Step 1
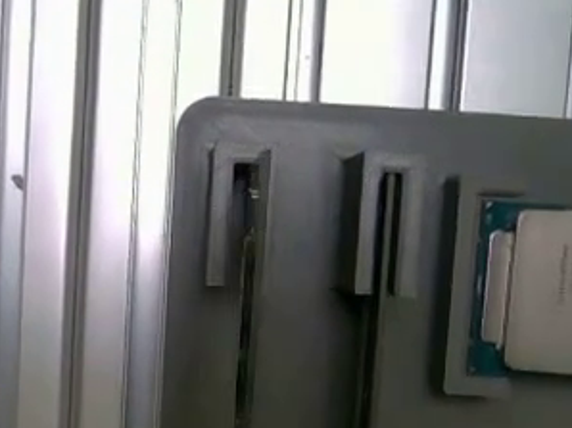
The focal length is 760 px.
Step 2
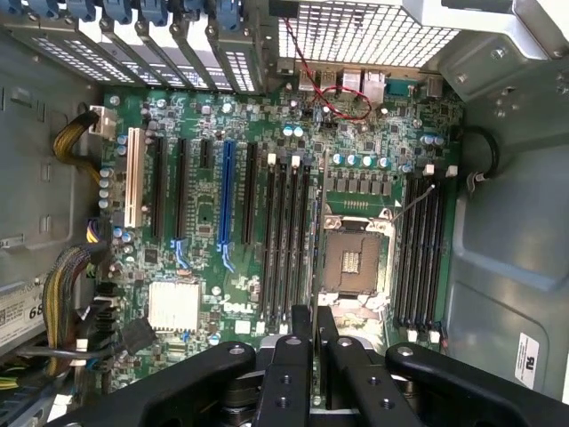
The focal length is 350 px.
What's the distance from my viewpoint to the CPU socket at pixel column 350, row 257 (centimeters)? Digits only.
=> 31.9
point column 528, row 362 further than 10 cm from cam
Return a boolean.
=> true
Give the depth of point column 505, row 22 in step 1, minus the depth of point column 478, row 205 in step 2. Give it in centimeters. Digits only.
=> -6.0
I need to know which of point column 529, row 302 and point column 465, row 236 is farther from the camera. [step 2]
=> point column 465, row 236
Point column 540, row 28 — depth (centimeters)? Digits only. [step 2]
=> 17.2
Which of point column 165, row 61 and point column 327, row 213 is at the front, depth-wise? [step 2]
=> point column 165, row 61
